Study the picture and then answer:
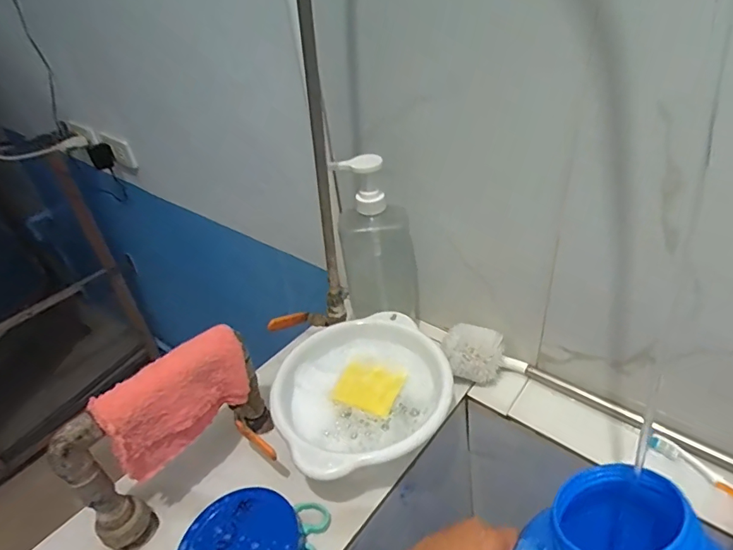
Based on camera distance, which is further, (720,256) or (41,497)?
(41,497)

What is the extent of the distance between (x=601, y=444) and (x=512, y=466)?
190 mm

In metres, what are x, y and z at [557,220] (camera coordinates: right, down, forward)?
(0.205, -0.058, 0.489)

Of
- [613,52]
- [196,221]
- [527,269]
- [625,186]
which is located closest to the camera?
[613,52]

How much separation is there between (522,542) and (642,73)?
1.362 feet

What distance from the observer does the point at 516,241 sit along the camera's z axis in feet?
1.821

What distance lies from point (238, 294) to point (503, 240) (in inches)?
42.81

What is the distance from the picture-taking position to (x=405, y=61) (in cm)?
55.0

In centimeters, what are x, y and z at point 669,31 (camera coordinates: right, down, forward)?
(23.9, -19.2, 35.3)

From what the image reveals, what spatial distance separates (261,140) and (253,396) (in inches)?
40.52

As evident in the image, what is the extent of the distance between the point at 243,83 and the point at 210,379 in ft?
3.471

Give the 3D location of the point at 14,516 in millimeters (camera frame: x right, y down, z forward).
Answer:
(-1002, 693, 1431)

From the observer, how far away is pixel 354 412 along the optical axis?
54.8cm

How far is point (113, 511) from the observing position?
470 millimetres

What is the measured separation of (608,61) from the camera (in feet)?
1.240

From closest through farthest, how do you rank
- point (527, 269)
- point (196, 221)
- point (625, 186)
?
point (625, 186), point (527, 269), point (196, 221)

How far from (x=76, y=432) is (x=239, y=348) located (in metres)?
0.153

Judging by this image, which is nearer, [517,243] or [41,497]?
[517,243]

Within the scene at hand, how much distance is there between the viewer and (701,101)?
1.191ft

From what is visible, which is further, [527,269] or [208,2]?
[208,2]

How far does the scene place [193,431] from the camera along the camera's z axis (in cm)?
49.7

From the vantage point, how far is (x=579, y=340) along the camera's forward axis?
548 millimetres

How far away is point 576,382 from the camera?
0.575 m
